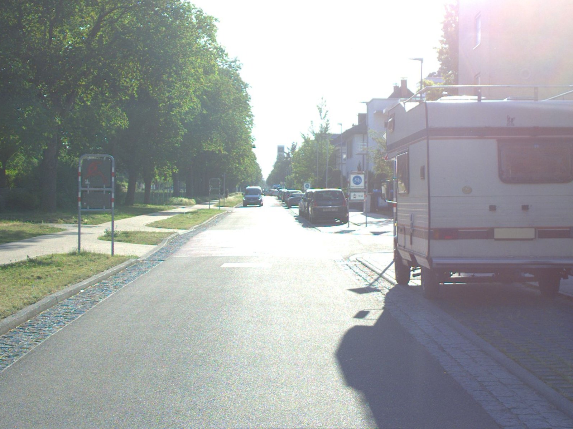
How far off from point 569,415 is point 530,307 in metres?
7.10

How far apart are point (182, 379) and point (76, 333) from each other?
3511 mm

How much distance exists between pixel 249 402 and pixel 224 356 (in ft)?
7.37

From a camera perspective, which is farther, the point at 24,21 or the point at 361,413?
the point at 24,21

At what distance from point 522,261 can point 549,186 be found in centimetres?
98

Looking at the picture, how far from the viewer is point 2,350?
38.6ft

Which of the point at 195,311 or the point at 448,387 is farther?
the point at 195,311

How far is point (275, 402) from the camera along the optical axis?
8.82 m

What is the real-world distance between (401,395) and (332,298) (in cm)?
785

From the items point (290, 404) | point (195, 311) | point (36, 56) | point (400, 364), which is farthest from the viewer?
point (36, 56)

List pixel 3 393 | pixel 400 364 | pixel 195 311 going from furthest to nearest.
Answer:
1. pixel 195 311
2. pixel 400 364
3. pixel 3 393

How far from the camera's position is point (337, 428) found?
7.95 metres

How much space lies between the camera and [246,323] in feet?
45.1

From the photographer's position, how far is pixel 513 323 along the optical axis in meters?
14.0

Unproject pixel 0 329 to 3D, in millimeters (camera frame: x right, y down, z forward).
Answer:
(-2989, 1189, 12835)

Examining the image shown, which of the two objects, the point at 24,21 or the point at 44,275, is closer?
the point at 44,275

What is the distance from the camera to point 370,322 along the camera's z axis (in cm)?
1419

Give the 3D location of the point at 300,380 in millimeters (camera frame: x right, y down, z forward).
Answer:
(116, 1341, 9989)

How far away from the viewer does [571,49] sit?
52081mm

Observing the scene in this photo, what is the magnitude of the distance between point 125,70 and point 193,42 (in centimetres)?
511

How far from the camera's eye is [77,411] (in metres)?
8.60

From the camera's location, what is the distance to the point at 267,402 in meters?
8.87

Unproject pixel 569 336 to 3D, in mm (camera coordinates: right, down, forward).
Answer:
(2930, 1262, 12702)
